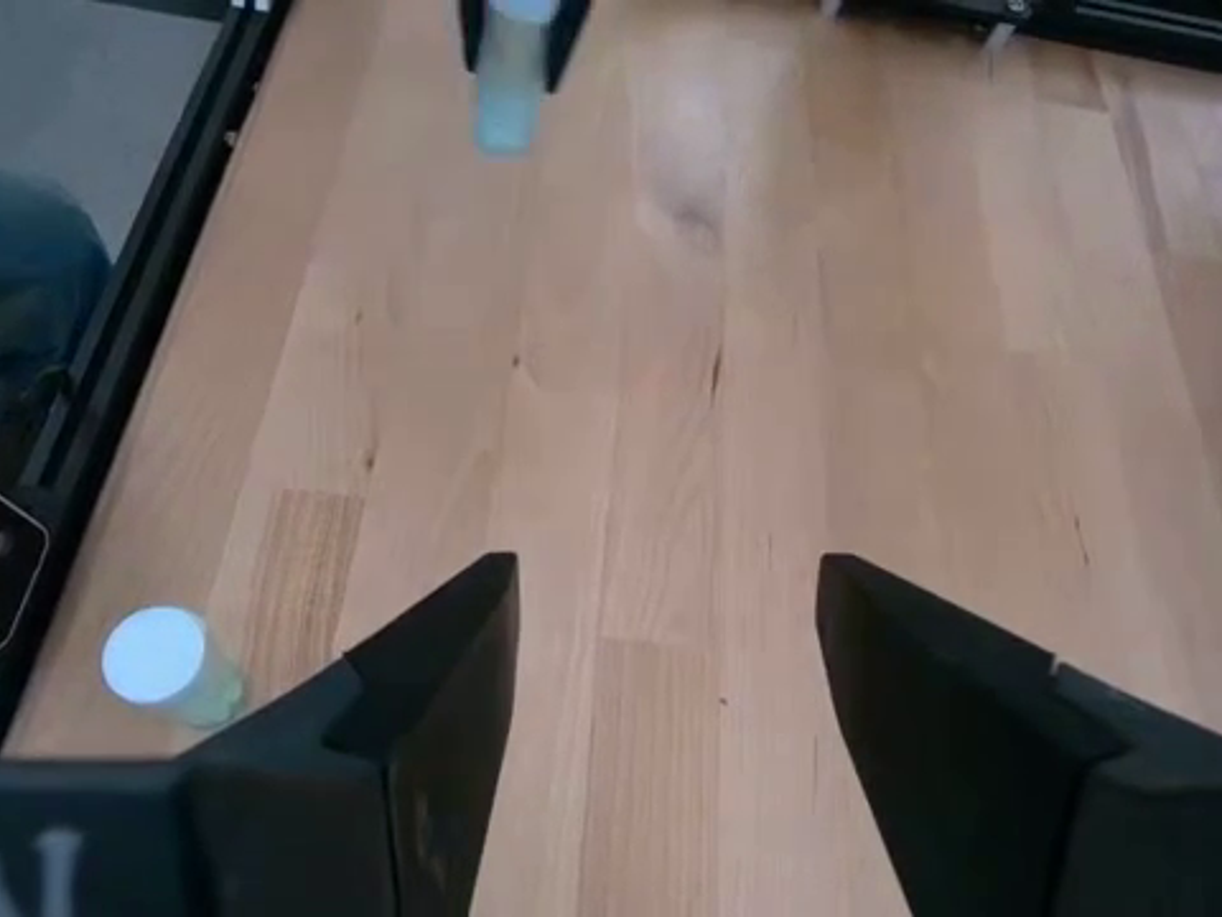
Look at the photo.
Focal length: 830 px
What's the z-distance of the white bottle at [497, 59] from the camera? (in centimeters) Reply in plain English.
Around 28.0 centimeters.
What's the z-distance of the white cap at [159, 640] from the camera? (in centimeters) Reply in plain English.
Around 23.0 centimeters.
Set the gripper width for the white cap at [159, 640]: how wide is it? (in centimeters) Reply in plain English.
It's about 2.8 centimeters across.
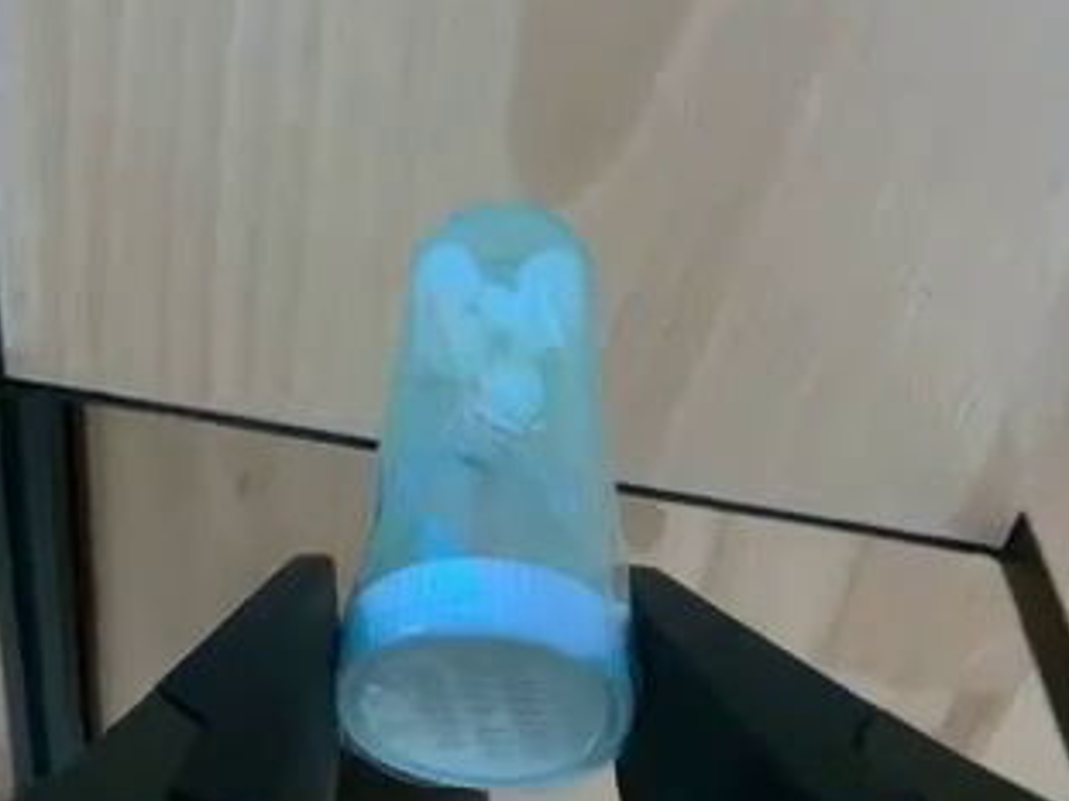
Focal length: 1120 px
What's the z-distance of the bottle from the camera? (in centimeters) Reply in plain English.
Around 8.2 centimeters.
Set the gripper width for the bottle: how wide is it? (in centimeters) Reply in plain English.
It's about 2.1 centimeters across.
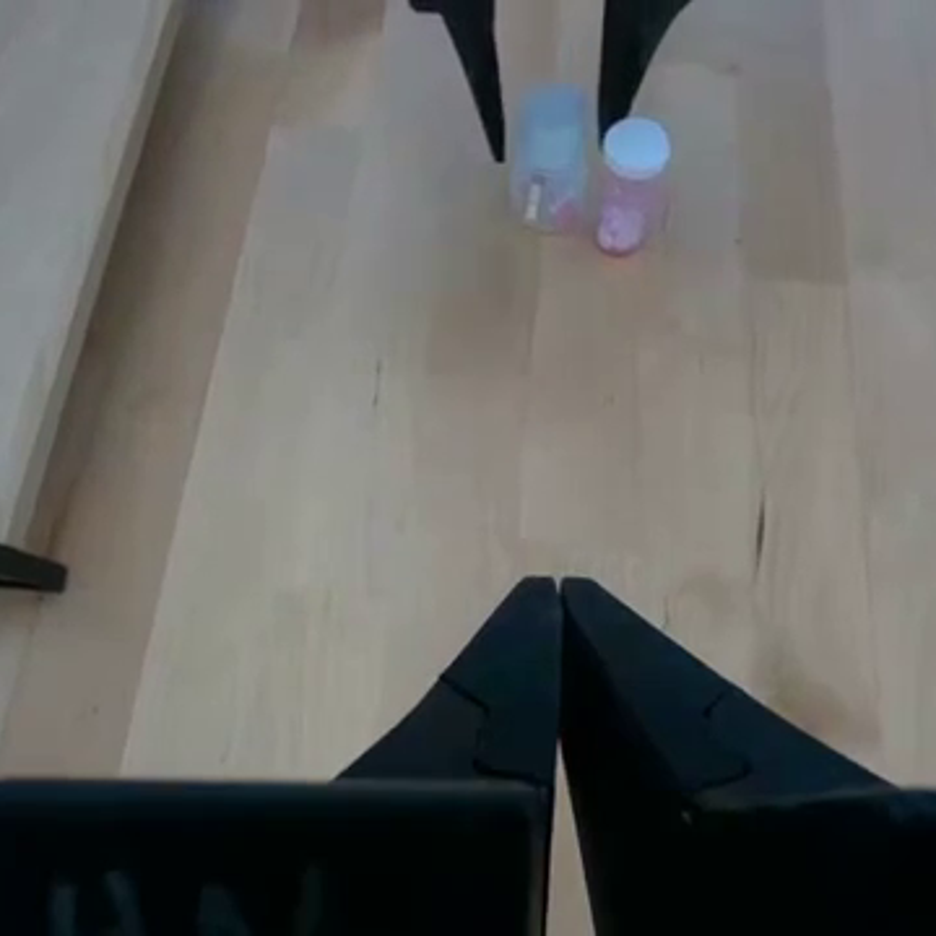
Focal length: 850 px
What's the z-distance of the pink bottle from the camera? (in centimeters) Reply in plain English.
Around 34.1 centimeters.
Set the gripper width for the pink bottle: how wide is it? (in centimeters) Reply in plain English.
It's about 2.7 centimeters across.
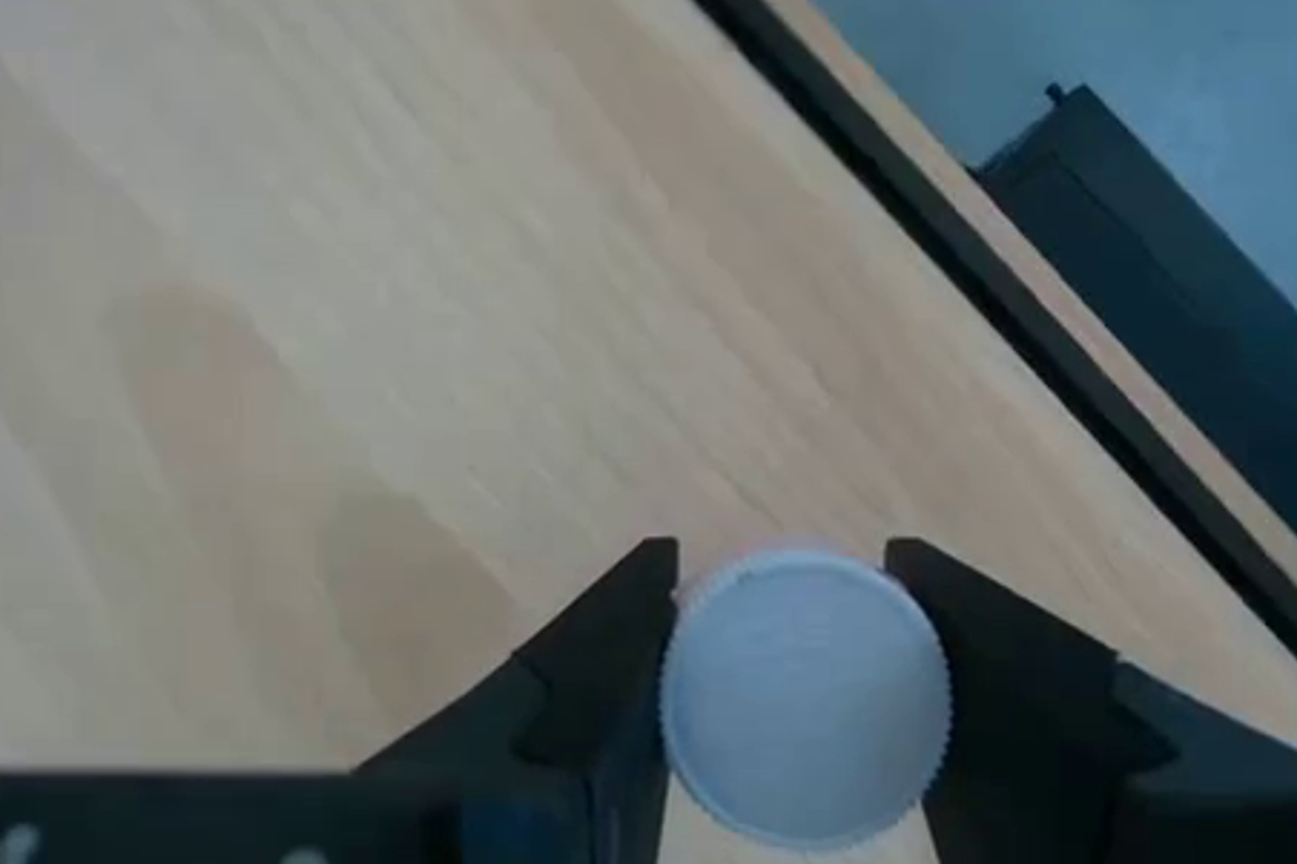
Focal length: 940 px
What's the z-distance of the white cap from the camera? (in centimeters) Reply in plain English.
Around 8.5 centimeters.
